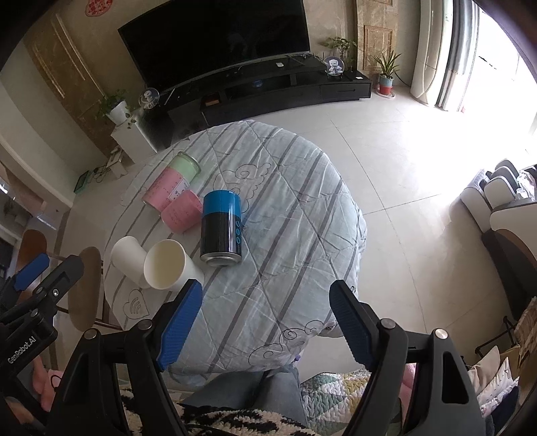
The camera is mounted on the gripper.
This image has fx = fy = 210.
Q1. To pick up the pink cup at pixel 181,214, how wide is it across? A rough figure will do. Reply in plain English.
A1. To fit around the pink cup at pixel 181,214, the fingers should spread 7 cm.

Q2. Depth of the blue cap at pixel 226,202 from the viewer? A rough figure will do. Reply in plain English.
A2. From the viewpoint of this photo, the blue cap at pixel 226,202 is 32 cm away.

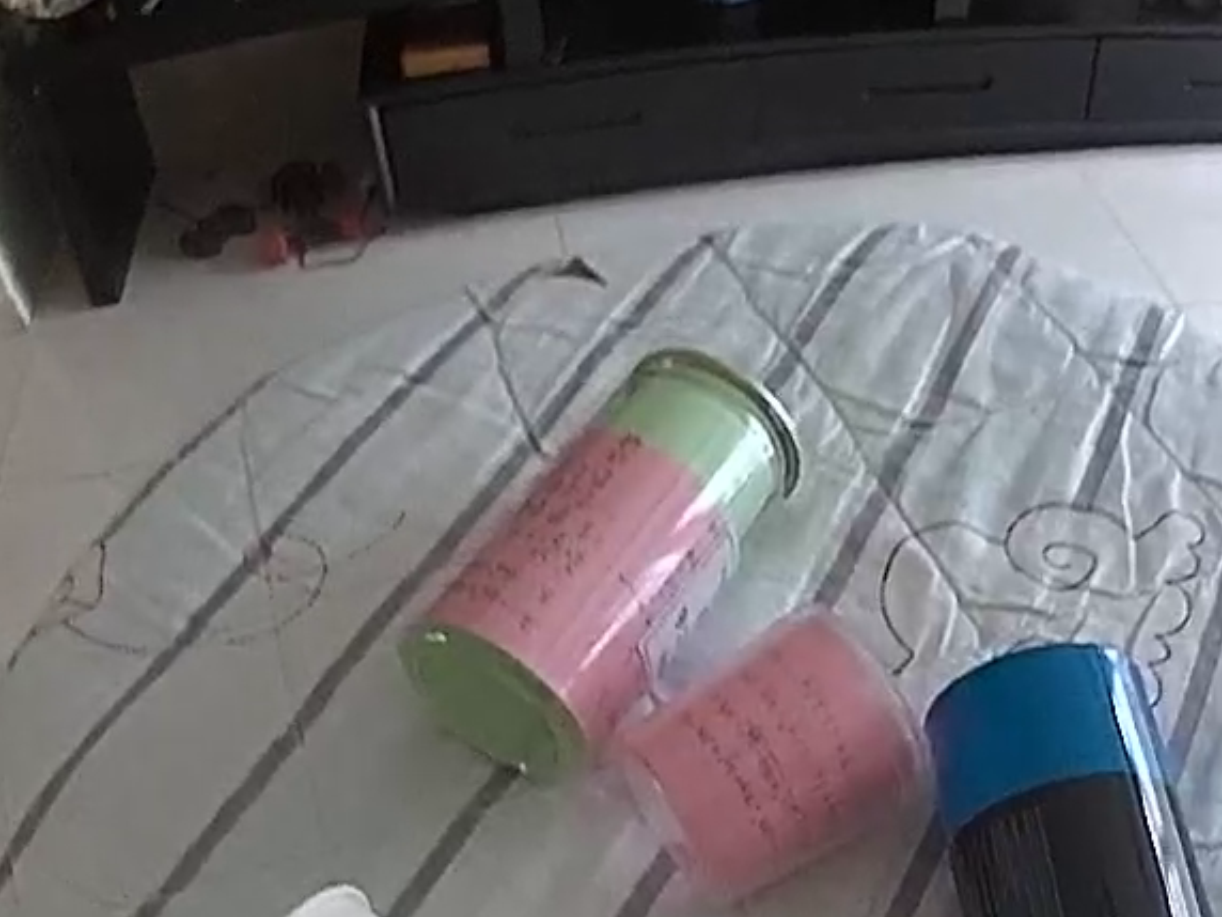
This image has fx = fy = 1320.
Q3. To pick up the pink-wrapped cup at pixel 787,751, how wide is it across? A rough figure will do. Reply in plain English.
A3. To fit around the pink-wrapped cup at pixel 787,751, the fingers should spread 7 cm.

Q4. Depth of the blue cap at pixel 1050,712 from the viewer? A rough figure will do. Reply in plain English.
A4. From the viewpoint of this photo, the blue cap at pixel 1050,712 is 34 cm away.

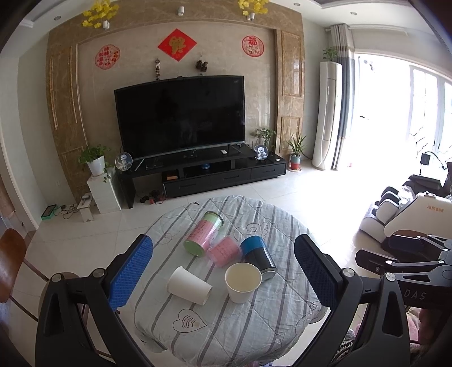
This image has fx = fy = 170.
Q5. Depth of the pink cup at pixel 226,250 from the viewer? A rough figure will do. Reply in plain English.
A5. From the viewpoint of this photo, the pink cup at pixel 226,250 is 41 cm away.

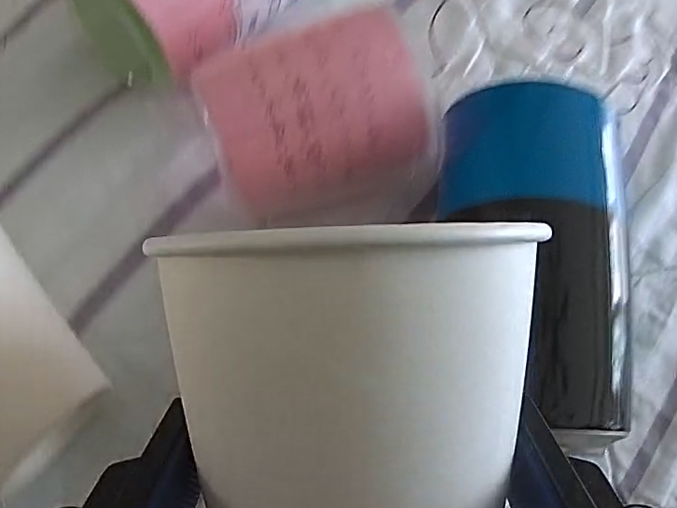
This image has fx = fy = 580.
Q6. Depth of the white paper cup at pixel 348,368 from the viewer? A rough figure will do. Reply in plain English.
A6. From the viewpoint of this photo, the white paper cup at pixel 348,368 is 8 cm away.

